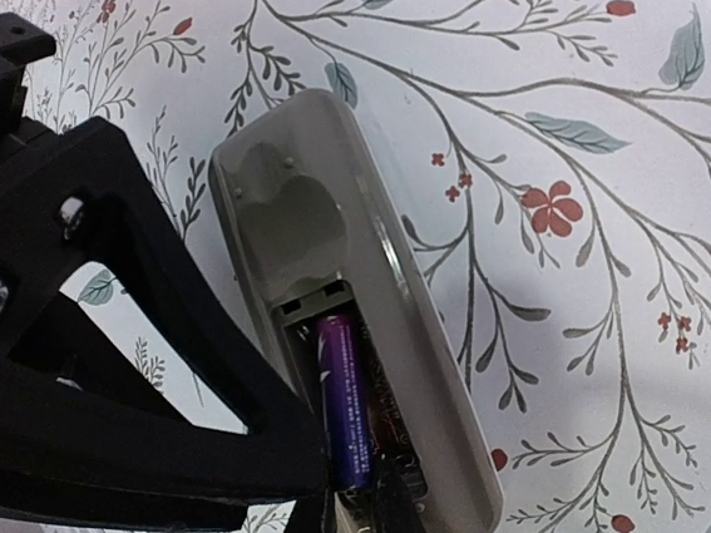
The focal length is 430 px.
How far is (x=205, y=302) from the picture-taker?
0.246ft

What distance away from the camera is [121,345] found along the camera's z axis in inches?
6.40

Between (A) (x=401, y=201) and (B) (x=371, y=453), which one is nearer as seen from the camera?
(B) (x=371, y=453)

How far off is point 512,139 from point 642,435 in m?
0.09

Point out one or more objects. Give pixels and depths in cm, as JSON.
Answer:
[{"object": "remote control", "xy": [320, 231], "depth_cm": 10.3}, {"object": "dark purple battery", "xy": [345, 395], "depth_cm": 9.4}]

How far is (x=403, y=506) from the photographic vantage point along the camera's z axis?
71mm

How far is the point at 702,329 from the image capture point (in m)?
0.09

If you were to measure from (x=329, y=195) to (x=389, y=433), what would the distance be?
0.06m

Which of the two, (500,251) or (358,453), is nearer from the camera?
(358,453)

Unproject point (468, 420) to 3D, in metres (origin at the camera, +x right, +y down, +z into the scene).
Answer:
(0.026, 0.036, 0.092)

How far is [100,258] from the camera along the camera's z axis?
0.07m

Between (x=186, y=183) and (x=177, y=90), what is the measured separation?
0.04 m

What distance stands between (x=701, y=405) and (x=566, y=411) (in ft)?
0.13

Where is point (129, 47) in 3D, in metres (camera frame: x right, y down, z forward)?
(-0.111, -0.108, 0.171)

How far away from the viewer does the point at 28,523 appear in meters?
0.21

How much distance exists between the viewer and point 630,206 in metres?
0.09

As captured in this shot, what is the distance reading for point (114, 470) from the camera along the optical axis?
0.155 ft
